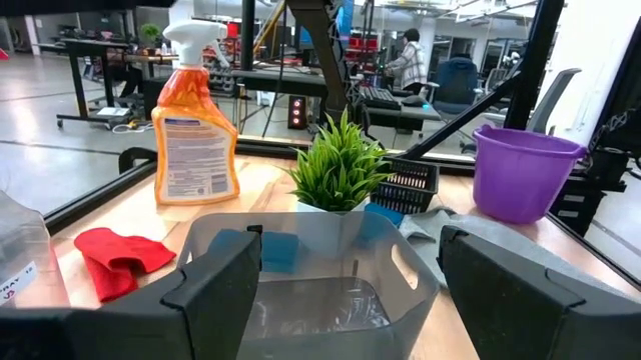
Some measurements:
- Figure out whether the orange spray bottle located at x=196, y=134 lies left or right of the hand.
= left
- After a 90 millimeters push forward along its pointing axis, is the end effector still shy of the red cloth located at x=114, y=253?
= yes
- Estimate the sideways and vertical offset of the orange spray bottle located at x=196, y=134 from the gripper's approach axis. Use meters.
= 0.195 left; 0.037 down
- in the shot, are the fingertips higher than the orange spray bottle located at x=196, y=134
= no
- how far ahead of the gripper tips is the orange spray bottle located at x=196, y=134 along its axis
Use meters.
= 0.368
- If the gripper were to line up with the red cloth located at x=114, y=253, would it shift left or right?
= left
